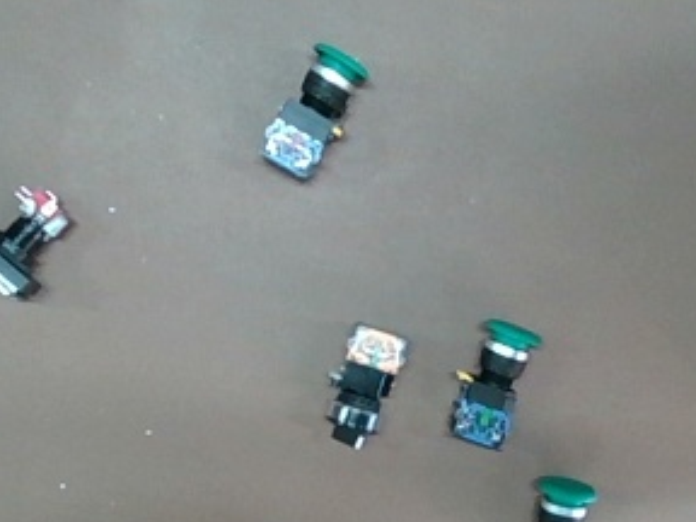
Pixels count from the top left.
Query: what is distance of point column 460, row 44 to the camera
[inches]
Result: About 24 inches
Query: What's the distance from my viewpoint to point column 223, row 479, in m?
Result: About 0.61 metres
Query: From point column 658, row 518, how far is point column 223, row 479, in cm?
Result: About 30 centimetres
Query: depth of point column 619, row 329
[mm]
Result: About 618 millimetres
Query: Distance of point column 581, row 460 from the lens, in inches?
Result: About 24 inches
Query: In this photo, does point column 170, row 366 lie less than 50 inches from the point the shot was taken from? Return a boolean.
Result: True
